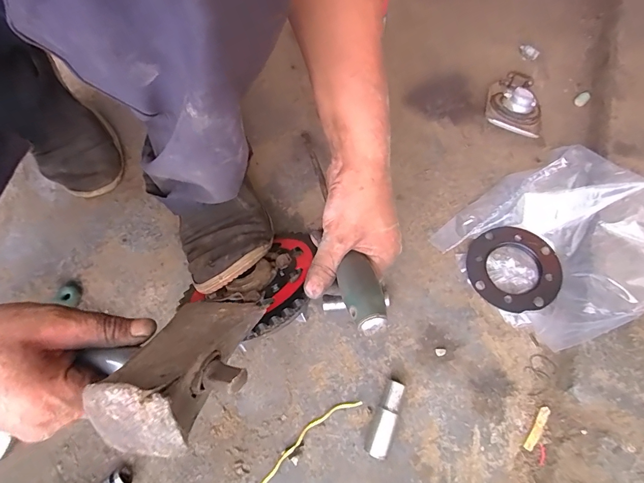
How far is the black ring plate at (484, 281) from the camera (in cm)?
44.1
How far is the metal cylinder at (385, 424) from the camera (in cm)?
40.5
